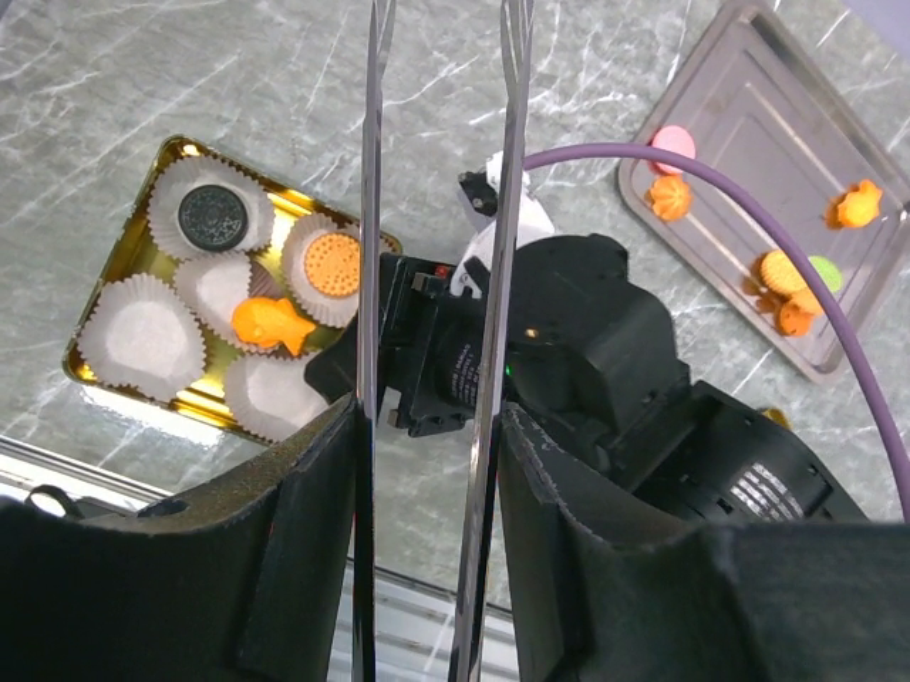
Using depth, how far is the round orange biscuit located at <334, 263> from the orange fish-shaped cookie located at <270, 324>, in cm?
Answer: 6.7 centimeters
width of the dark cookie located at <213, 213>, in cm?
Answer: 4.6 centimeters
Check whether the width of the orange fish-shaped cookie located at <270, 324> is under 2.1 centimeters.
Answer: nope
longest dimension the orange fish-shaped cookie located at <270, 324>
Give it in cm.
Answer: 5.8 centimeters
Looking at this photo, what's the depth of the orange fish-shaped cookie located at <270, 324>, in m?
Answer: 0.390 meters
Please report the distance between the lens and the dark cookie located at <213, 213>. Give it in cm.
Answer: 39.2 centimeters
